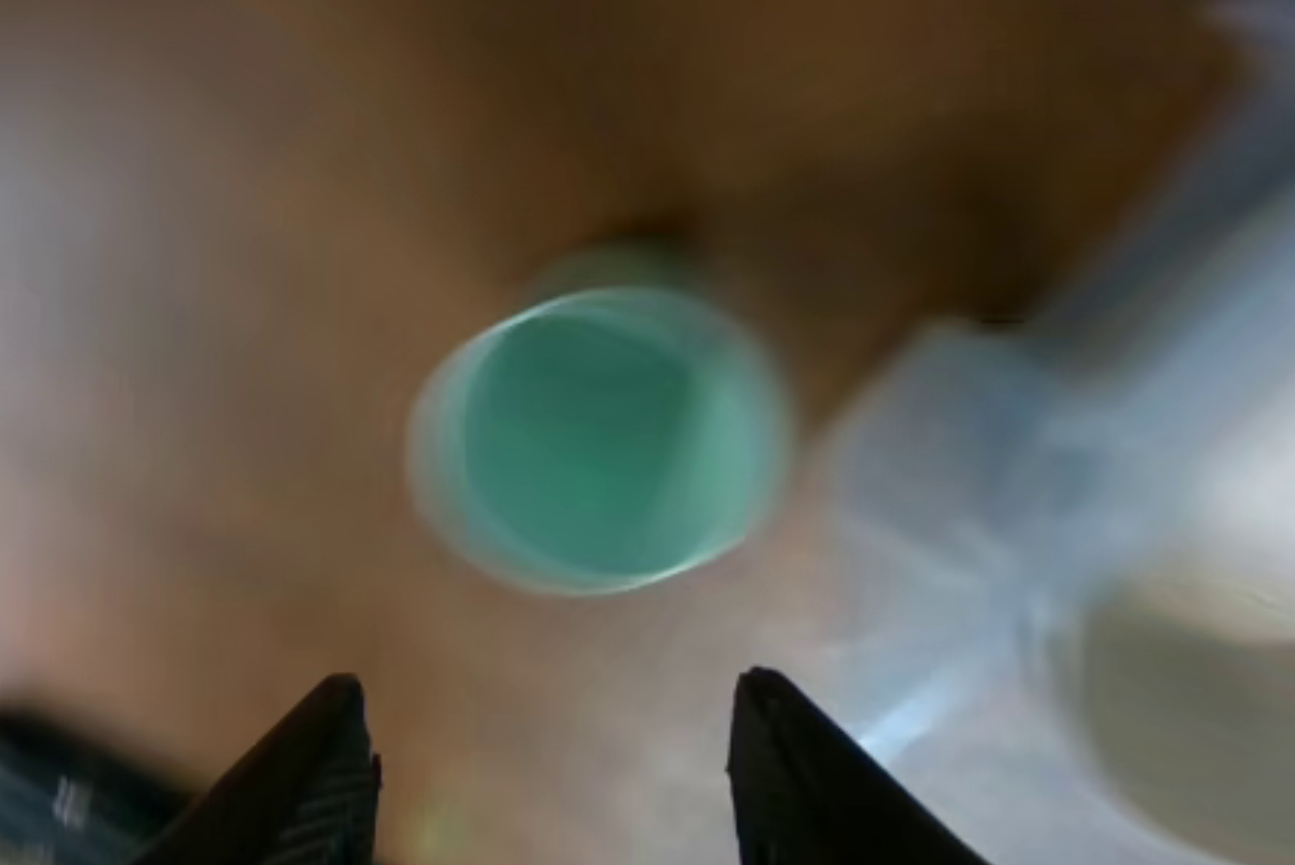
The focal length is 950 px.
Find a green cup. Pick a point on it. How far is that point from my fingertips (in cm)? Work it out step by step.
Where the fingertips would meet: pixel (552, 721), depth ~ 9.5 cm
Green cup: pixel (600, 432), depth ~ 27.3 cm
Forward = object depth - fingertip depth = 27.3 - 9.5 = 17.8 cm
Right of the fingertips ~ 1.2 cm
Down from the fingertips ~ -2.1 cm
Straight-line distance = sqrt(forward**2 + right**2 + down**2) = sqrt(17.8**2 + 1.2**2 + (-2.1)**2) = 18.0 cm
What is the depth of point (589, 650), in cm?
34.7
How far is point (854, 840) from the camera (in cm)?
6.2
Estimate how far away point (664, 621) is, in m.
0.338
